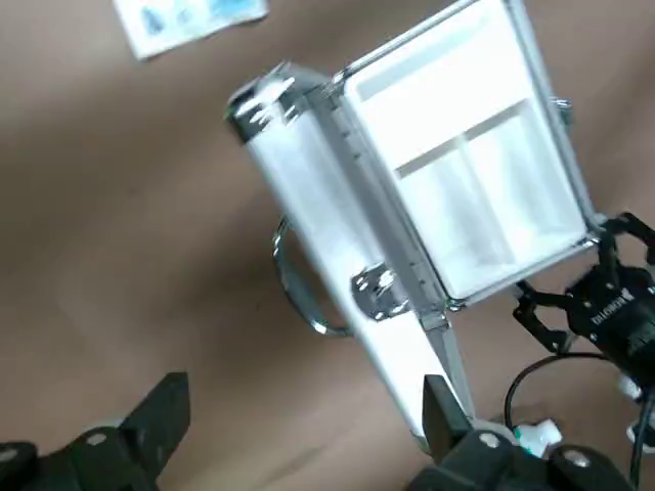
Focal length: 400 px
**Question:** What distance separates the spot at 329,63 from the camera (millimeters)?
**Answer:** Roughly 434 mm from the viewpoint.

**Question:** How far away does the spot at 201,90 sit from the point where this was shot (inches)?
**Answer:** Depth: 17.2 in.

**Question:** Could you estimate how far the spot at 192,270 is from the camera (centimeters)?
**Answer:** The camera is 49.5 cm from the spot at 192,270.

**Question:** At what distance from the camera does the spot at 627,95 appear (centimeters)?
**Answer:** Its depth is about 45.0 cm.

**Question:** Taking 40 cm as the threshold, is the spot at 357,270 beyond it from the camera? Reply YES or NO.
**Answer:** NO

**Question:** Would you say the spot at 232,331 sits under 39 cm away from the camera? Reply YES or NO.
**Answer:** NO

